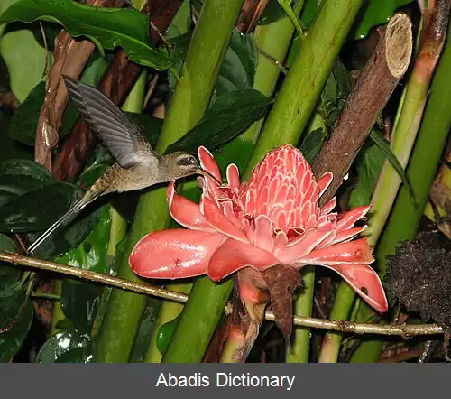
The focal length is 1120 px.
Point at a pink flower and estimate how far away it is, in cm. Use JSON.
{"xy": [261, 227], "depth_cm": 54.2}
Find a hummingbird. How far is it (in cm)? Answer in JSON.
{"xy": [124, 153], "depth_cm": 72.7}
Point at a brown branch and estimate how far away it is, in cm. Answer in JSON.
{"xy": [365, 100], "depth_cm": 59.9}
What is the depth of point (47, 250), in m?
0.77
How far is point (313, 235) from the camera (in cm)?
54.3
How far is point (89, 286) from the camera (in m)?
0.79
